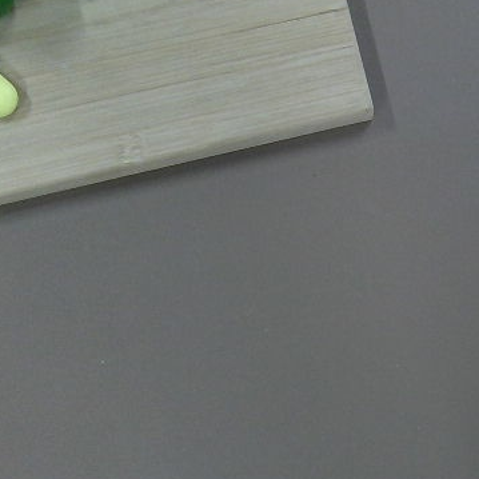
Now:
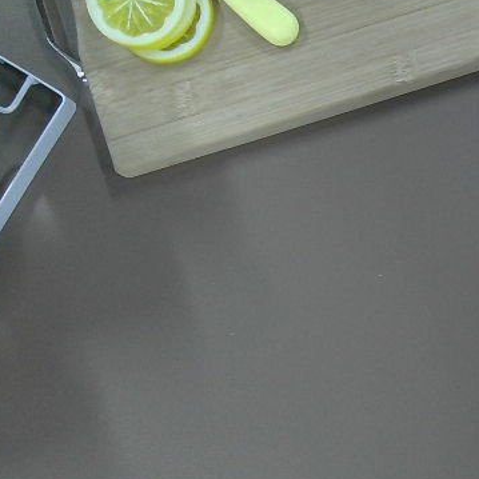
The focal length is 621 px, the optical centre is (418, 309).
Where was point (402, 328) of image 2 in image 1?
[120, 419]
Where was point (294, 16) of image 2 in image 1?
[14, 87]
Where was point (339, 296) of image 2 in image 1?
[55, 382]
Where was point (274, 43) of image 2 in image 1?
out of view
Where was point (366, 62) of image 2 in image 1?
[91, 139]
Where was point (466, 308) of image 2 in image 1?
[191, 402]
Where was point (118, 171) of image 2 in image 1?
out of view
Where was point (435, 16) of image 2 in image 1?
[170, 96]
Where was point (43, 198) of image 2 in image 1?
out of view
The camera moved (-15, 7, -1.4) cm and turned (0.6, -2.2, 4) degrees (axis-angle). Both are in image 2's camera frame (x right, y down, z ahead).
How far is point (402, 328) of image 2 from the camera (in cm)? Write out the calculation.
Same point in image 1: (120, 419)
Lens distortion: small
With the camera's turn undone = (120, 419) rotated by (-0.6, 2.2, -4) degrees = (157, 443)
Shift in x = 157 - 402 = -245 px
Pixels from centre = 157 - 418 = -261 px
Depth = (focal length * move right - pixels from centre * move ahead) / shift = (621 * (-15) - (-261) * (-1.4)) / (-245) = (-9315 - 365.4) / (-245) = -9680.4 / (-245) = 39.5 cm
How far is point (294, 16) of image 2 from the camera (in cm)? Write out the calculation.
Same point in image 1: (14, 87)
Lens distortion: small
With the camera's turn undone = (14, 87) rotated by (-0.6, 2.2, -4) degrees = (35, 127)
Shift in x = 35 - 294 = -259 px
Pixels from centre = 35 - 418 = -383 px
Depth = (focal length * move right - pixels from centre * move ahead) / shift = (621 * (-15) - (-383) * (-1.4)) / (-259) = (-9315 - 536.2) / (-259) = -9851.2 / (-259) = 38.0 cm
